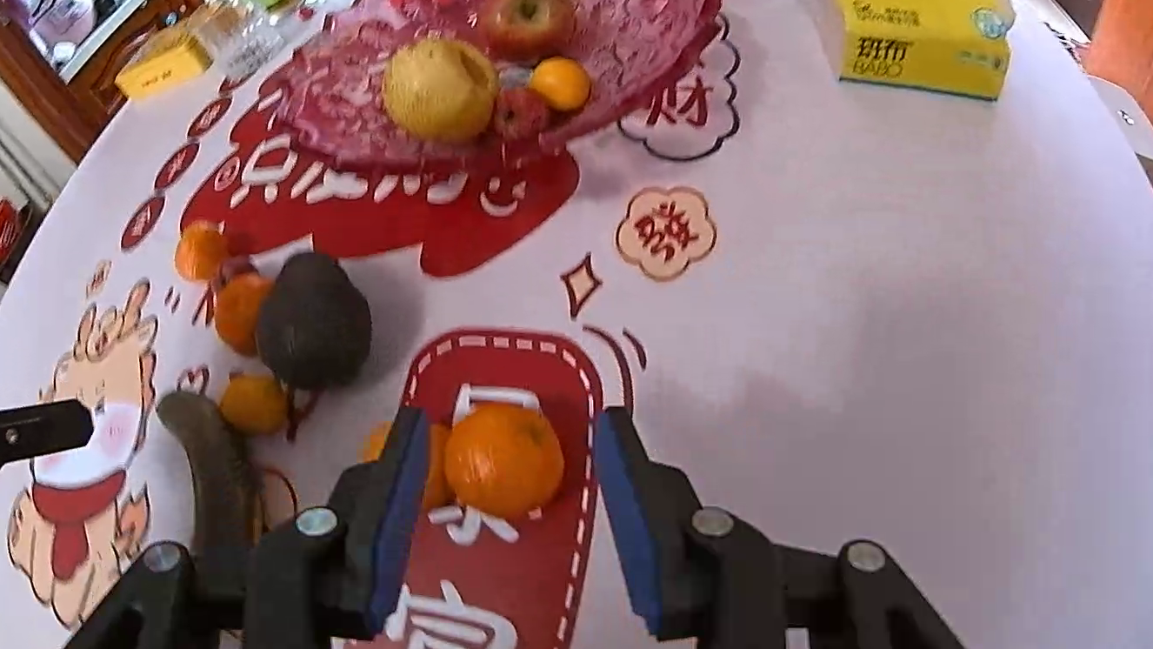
A helper must lay a rope straight from the camera to one object. Which requires the longest rope, the small orange fruit seen at (502, 451) or the apple seen at (531, 15)?
A: the apple B: the small orange fruit
A
Which is nearer to bumping into the bottom border of the picture: the small orange fruit seen at (502, 451) or the pear seen at (439, 82)?
A: the small orange fruit B: the pear
A
Suppose the small orange fruit seen at (502, 451) and the pear seen at (439, 82) traded spots. Would the small orange fruit seen at (502, 451) then be nearer the camera than the pear seen at (439, 82)?
A: no B: yes
A
